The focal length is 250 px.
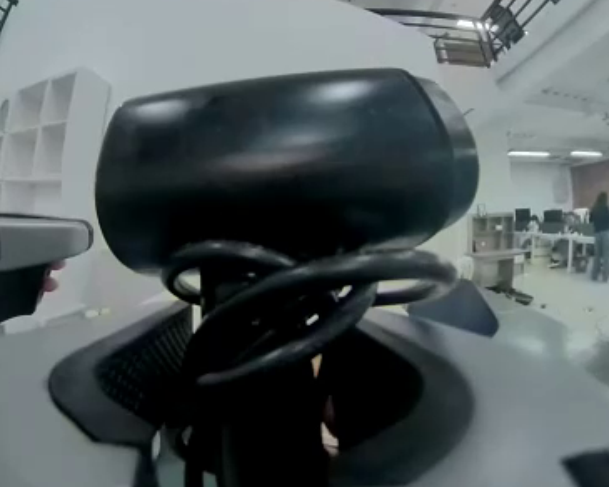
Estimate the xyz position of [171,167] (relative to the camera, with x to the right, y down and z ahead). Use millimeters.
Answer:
(-45, -25, 75)

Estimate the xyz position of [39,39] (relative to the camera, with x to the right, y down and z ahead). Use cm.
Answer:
(-230.8, -169.1, 96.2)

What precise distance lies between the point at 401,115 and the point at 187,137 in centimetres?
7.7

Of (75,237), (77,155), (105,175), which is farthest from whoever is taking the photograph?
(77,155)

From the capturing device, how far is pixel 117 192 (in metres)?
0.07

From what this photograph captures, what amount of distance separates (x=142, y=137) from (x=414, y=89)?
0.348 feet

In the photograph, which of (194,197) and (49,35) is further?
(49,35)

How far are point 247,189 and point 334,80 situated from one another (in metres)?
0.05

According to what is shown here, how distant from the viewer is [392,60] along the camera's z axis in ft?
3.35

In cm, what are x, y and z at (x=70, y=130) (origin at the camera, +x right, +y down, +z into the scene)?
(-121.3, -53.4, 87.4)

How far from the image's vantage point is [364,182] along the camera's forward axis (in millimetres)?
85

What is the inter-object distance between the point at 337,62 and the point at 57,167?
5.191 ft

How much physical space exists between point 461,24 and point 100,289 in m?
4.79

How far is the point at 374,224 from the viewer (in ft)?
0.31

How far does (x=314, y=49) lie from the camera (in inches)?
39.85

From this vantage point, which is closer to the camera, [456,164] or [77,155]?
[456,164]

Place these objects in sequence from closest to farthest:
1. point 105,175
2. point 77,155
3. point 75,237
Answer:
1. point 105,175
2. point 75,237
3. point 77,155

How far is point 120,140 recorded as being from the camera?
7.3 centimetres

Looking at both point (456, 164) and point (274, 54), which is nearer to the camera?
point (456, 164)

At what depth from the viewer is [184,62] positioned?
3.382 ft

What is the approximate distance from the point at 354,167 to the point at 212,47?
146.1 cm

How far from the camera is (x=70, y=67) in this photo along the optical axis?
1.02 metres

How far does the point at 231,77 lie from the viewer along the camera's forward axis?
1.04 m
